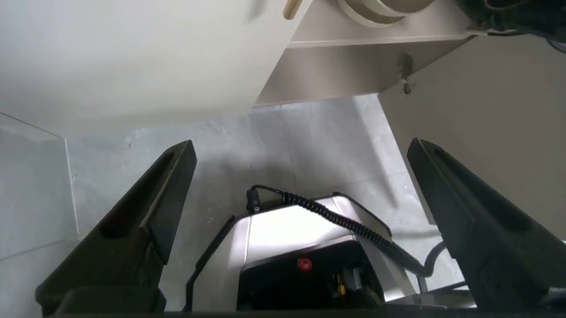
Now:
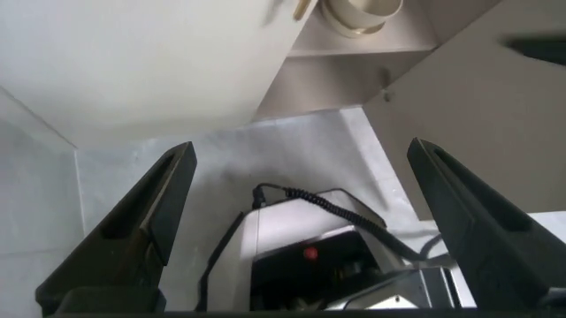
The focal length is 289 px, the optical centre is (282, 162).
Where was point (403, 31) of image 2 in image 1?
[434, 18]
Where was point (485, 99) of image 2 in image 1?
[522, 105]
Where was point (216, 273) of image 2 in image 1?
[202, 280]
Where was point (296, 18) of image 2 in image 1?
[287, 16]
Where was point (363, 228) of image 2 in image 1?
[365, 238]
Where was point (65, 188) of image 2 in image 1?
[51, 179]
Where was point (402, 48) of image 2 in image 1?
[429, 37]
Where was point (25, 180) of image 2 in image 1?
out of view
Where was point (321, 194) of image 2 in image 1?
[321, 201]
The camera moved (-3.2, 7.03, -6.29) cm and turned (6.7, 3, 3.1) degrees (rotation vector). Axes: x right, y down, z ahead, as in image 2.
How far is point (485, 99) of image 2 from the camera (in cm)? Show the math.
Same point in image 1: (522, 105)
Lens distortion: small
Corrected for the turn = (522, 105) rotated by (-6.7, -3, -3.1) degrees = (491, 129)
Disparity in y = 129 - 99 = 30 px
Pixels from centre = 129 - 162 = -33 px
Depth = (focal length * move down - pixels from centre * move ahead) / disparity = (289 * 7.03 - (-33) * (-6.29)) / 30 = (2031.67 - 207.57) / 30 = 1824.1 / 30 = 60.8 cm
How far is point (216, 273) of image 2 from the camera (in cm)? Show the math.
Same point in image 1: (202, 280)
Lens distortion: small
Corrected for the turn = (202, 280) rotated by (-6.7, -3, -3.1) degrees = (188, 329)
Disparity in y = 329 - 273 = 56 px
Pixels from centre = 329 - 162 = 167 px
Depth = (focal length * move down - pixels from centre * move ahead) / disparity = (289 * 7.03 - 167 * (-6.29)) / 56 = (2031.67 - (-1050.43)) / 56 = 3082.1 / 56 = 55.0 cm
